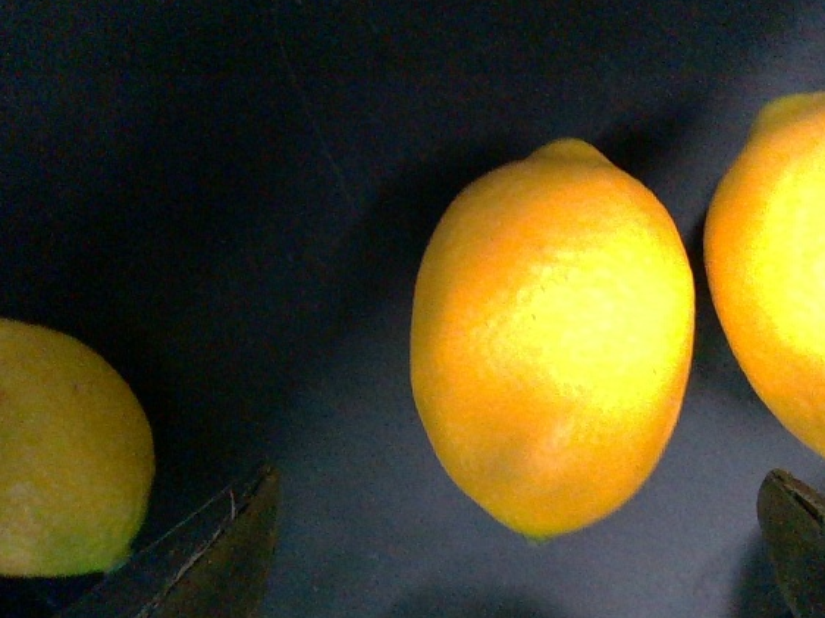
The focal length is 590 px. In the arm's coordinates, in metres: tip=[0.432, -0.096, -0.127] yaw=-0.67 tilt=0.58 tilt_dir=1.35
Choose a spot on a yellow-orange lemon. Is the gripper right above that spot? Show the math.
Yellow-orange lemon: at (551, 335)
Going straight down, the gripper lands at: (525, 476)
Offset right in the picture ≈ 0.004 m
Offset up in the picture ≈ 0.027 m
Picture right, in the arm's axes = (cos(yaw), sin(yaw)) = (cos(-0.67), sin(-0.67)) = (0.784, -0.621)
Picture up, in the arm's axes = (-sin(yaw), cos(yaw)) = (0.621, 0.784)
Move = offset right × picture right + offset up × picture up = 0.004 × (0.784, -0.621) + 0.027 × (0.621, 0.784) = (0.020, 0.019) m
Target = tip + move = (0.432, -0.096) + (0.020, 0.019) = (0.452, -0.077) m
Distance to move = √(0.020² + 0.019²) = 0.028 m
Lined up (within 0.02 m)? 0.028 ≥ 0.02, so no
